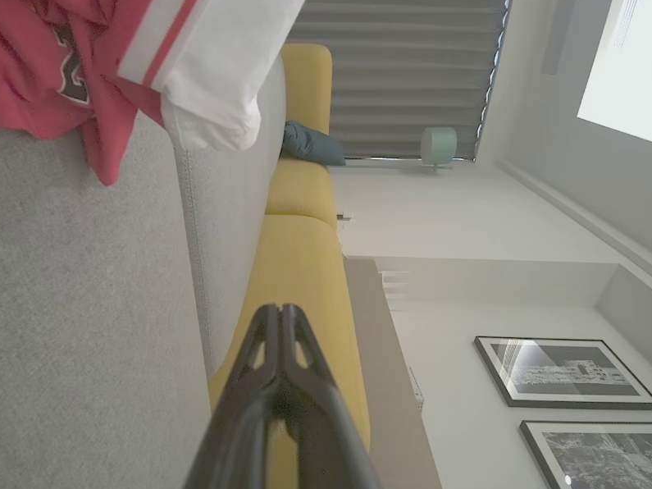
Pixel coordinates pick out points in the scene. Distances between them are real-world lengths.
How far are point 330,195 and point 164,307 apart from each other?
1.852 m

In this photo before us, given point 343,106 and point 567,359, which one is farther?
point 343,106

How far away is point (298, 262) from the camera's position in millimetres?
1390

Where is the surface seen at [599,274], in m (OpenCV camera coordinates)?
(1.450, 0.164, 2.286)

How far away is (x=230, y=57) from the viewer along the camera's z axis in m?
0.163

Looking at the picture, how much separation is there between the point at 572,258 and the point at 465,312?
625 mm

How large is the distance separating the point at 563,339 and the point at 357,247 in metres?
1.090

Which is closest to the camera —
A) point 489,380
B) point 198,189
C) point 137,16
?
point 137,16

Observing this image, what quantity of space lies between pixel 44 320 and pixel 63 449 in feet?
0.234

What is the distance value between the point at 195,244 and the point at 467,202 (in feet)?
8.779

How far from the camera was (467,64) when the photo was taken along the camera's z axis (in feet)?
11.908

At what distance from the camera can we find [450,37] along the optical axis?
3.530 metres

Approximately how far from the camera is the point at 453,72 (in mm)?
3651

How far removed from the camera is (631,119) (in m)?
2.647

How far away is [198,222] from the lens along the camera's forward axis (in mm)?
623

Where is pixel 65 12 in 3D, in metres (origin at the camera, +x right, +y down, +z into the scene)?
(-0.101, -0.090, 0.149)

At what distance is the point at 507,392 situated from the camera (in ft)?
5.495

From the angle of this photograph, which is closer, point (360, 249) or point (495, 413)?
point (495, 413)

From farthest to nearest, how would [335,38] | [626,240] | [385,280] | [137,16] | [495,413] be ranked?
[335,38] → [626,240] → [385,280] → [495,413] → [137,16]

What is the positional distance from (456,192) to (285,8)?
124.72 inches

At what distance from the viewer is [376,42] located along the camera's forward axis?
11.542 feet

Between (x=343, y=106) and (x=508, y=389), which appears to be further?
(x=343, y=106)

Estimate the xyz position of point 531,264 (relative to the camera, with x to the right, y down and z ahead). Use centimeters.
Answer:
(106.9, 11.0, 223.7)
